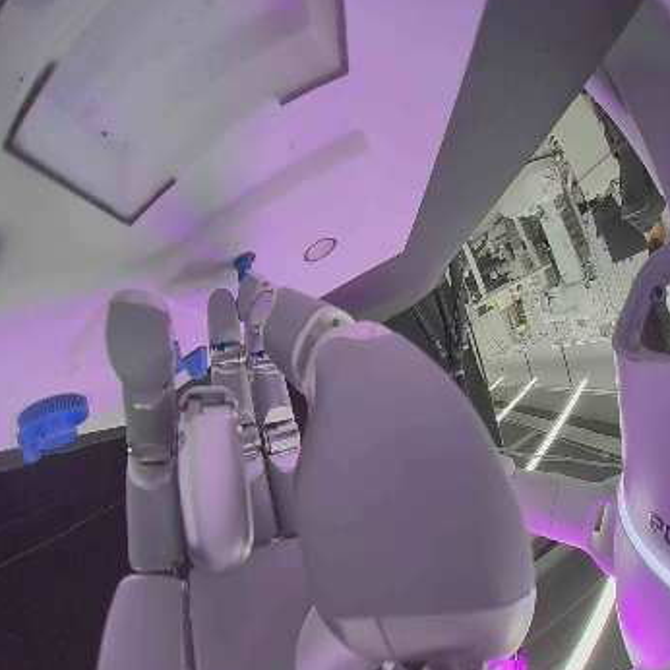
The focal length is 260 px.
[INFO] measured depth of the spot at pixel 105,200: 5 centimeters
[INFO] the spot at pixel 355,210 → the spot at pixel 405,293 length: 35 centimeters
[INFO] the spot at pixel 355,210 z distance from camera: 15 centimeters
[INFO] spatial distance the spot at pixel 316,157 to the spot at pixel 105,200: 8 centimeters
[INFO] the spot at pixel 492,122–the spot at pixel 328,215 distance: 11 centimeters
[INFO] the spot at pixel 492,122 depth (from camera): 13 centimeters
